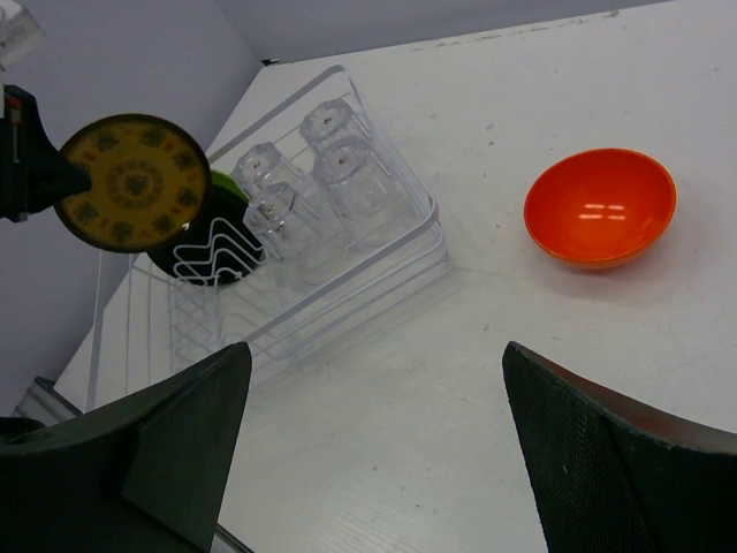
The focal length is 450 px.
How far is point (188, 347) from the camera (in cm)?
60.4
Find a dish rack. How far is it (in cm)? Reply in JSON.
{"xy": [221, 308], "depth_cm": 60.9}
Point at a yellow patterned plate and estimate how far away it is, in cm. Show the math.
Pixel: (146, 167)
Endpoints: (127, 251), (141, 115)
Apparent size = √((141 − 127)² + (251 − 115)²) = 137 px
Actual size ≈ 14.5 cm
Depth = focal length × actual size / apparent size = 450 × 14.5 / 137 = 47.6 cm
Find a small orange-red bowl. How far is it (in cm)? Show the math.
Pixel: (602, 204)
Endpoints: (551, 254), (648, 158)
Apparent size = √((648 − 551)² + (254 − 158)²) = 136 px
Actual size ≈ 10.8 cm
Depth = focal length × actual size / apparent size = 450 × 10.8 / 136 = 35.7 cm
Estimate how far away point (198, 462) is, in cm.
10.5
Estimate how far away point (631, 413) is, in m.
0.088
